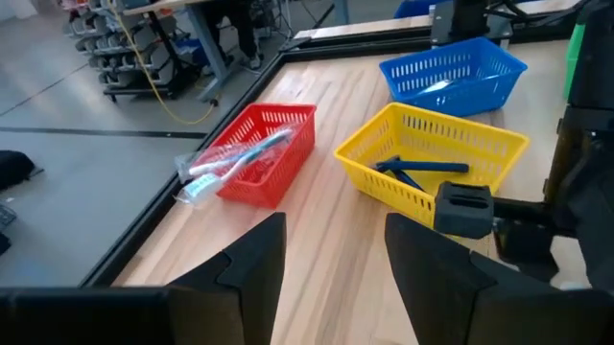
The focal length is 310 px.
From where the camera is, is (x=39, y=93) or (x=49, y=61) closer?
(x=39, y=93)

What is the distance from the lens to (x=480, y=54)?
17.41 inches

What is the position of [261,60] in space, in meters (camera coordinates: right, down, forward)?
(-0.459, -1.096, 2.962)

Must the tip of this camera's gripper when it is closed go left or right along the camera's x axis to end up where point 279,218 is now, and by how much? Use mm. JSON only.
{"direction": "left", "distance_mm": 20}

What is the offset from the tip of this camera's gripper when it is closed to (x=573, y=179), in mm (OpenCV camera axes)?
(131, -17, 54)

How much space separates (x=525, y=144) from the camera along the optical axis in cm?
27.4

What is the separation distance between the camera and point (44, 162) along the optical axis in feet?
8.215

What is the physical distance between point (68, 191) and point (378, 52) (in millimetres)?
2368

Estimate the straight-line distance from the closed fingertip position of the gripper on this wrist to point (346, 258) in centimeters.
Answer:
20.2

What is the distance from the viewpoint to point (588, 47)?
0.155 meters

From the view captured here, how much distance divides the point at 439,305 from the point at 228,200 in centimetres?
35.6

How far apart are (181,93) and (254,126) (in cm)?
274.7

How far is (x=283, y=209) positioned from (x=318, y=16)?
3.307m

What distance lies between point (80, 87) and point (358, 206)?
444.1 cm

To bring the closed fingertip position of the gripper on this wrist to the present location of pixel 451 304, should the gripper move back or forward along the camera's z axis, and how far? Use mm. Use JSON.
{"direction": "back", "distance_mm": 44}

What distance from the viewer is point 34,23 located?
5.139m

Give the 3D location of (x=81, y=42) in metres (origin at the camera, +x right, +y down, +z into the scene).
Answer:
(-2.107, -1.226, 2.834)

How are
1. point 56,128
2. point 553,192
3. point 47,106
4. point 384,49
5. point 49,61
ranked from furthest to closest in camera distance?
point 49,61
point 47,106
point 56,128
point 384,49
point 553,192

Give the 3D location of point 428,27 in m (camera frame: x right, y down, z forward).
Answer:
(0.231, -0.288, 0.599)

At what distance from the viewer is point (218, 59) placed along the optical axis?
270.6 cm

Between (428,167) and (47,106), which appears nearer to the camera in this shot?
(428,167)

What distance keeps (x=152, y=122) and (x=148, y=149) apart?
16.84 inches

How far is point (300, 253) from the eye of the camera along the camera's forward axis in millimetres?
316

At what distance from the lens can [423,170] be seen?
337 mm

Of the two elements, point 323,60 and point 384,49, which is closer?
point 384,49

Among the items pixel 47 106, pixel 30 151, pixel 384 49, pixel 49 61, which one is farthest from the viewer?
pixel 49 61

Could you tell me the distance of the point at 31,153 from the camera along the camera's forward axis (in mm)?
2674
